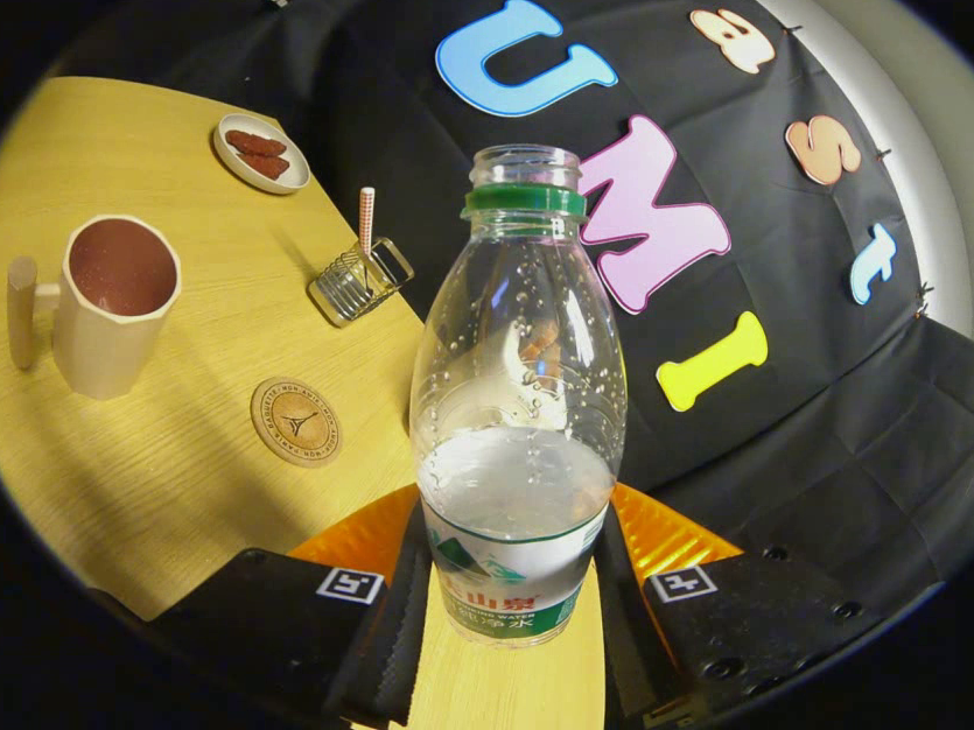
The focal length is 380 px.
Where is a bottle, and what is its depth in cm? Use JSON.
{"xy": [518, 392], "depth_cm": 8.7}
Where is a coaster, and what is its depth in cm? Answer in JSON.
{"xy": [296, 422], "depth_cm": 27.6}
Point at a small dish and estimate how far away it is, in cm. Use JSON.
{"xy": [260, 153], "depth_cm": 47.2}
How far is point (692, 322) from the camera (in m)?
0.71
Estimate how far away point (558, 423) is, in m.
0.09
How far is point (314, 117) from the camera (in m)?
0.61
